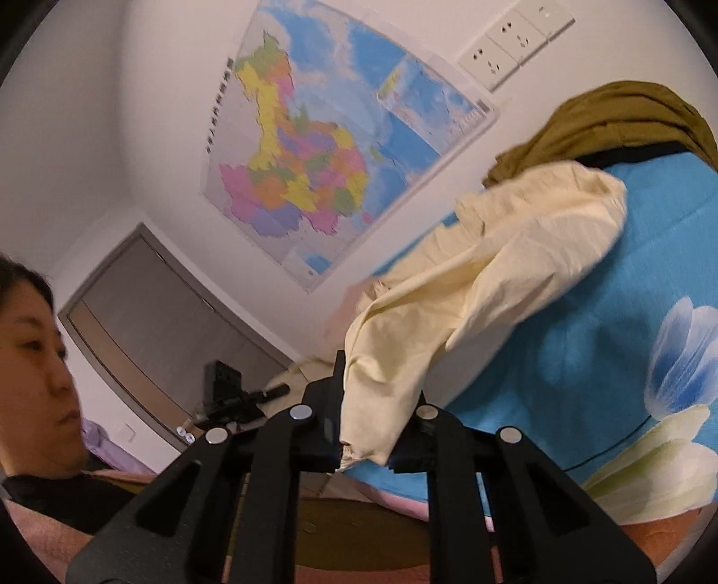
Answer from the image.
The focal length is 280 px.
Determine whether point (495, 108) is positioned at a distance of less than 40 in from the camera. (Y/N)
Y
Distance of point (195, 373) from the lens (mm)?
Roughly 1368 mm.
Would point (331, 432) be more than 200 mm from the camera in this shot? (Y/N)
N
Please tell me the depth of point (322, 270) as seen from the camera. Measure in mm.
958 mm from the camera.
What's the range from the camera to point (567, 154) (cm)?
26.4 cm, roughly.
